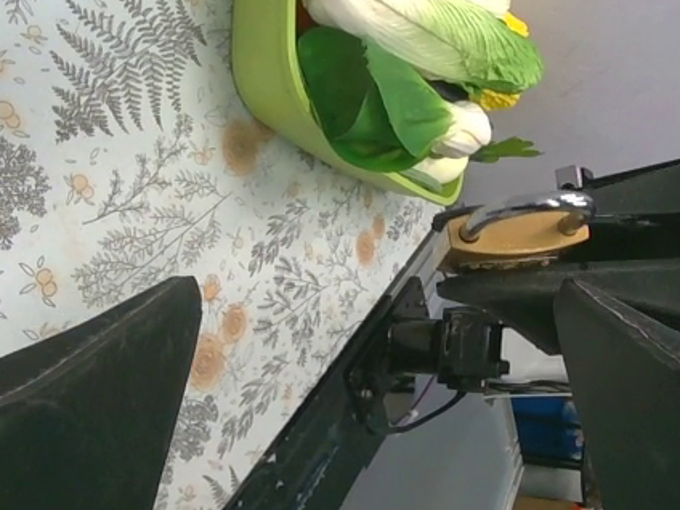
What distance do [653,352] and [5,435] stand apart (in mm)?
90

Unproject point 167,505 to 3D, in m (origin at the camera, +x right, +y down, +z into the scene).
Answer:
(-0.118, 0.172, 0.452)

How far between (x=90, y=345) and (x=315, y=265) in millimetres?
508

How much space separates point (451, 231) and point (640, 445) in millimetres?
89

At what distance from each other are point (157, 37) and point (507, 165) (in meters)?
0.560

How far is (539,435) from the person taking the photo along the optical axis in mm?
2796

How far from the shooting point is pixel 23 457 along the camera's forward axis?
0.267 feet

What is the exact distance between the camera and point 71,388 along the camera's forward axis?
0.092 meters

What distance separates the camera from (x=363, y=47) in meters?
0.459

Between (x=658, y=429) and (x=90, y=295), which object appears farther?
(x=90, y=295)

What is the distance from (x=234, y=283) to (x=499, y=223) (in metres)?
0.359

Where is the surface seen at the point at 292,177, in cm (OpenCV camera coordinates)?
(-4.3, -7.2, 58.0)

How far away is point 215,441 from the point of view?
493 mm

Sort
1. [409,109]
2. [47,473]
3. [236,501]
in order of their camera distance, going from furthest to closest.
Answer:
[236,501] > [409,109] > [47,473]

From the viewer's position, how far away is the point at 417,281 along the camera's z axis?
31.06 inches

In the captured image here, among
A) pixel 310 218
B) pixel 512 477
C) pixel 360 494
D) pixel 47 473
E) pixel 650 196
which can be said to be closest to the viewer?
pixel 47 473

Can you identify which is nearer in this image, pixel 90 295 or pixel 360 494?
pixel 90 295

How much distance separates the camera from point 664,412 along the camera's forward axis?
90 mm

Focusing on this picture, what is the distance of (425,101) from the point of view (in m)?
0.493

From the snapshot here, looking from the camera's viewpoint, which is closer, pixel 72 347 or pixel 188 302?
pixel 72 347

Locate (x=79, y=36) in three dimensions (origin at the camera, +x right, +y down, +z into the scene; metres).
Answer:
(-0.161, -0.136, 0.392)

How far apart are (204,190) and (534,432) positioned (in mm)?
2663

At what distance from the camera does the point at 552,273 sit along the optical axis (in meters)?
0.178
